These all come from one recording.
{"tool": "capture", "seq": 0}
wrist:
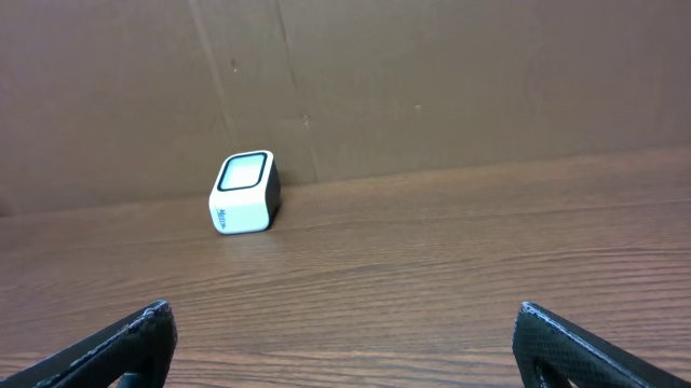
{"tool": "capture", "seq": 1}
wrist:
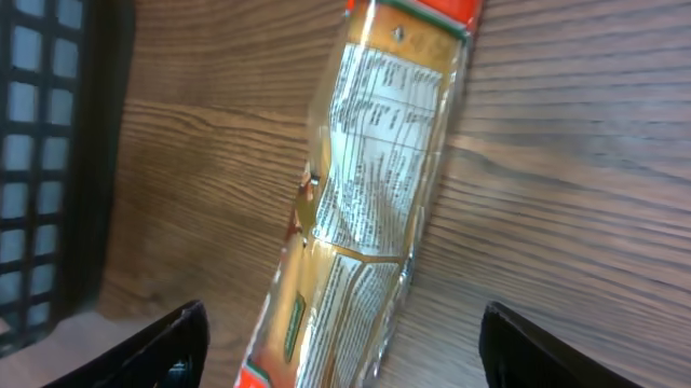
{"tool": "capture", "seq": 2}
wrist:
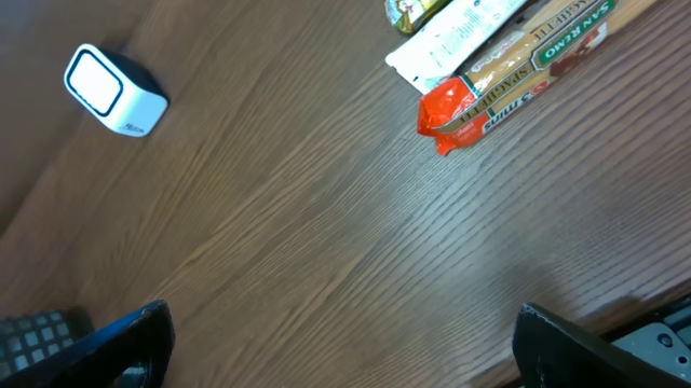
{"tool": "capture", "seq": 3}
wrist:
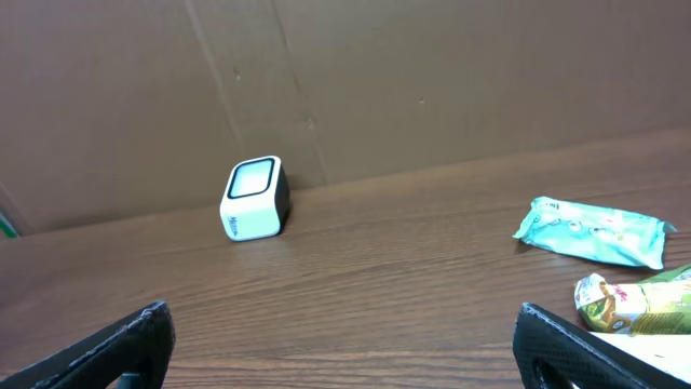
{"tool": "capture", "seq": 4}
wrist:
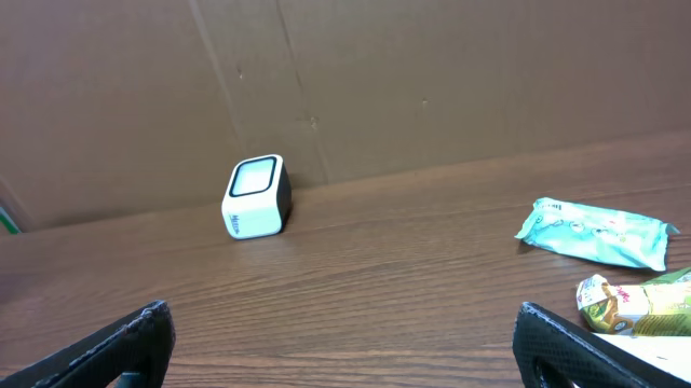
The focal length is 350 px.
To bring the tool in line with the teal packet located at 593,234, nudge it right.
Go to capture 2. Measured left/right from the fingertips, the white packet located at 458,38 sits 11.5 cm right.
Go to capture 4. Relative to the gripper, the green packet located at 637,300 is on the right.
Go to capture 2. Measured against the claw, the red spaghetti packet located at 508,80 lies right.
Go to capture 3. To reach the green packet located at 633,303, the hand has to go right.
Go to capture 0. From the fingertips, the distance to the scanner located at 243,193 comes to 44.4 cm.
